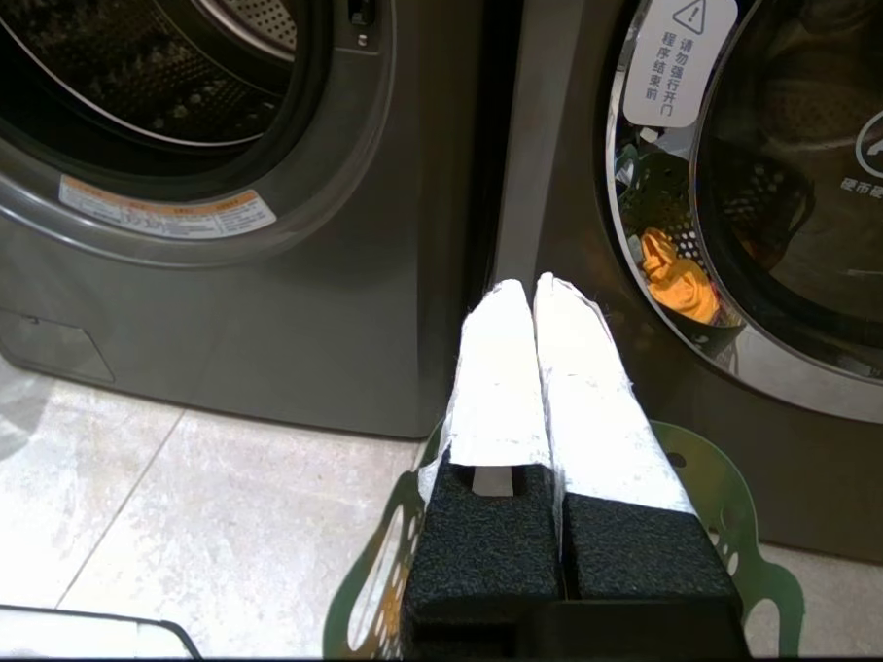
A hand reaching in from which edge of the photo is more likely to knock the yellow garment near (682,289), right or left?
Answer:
right
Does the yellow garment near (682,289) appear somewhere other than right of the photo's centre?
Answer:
no
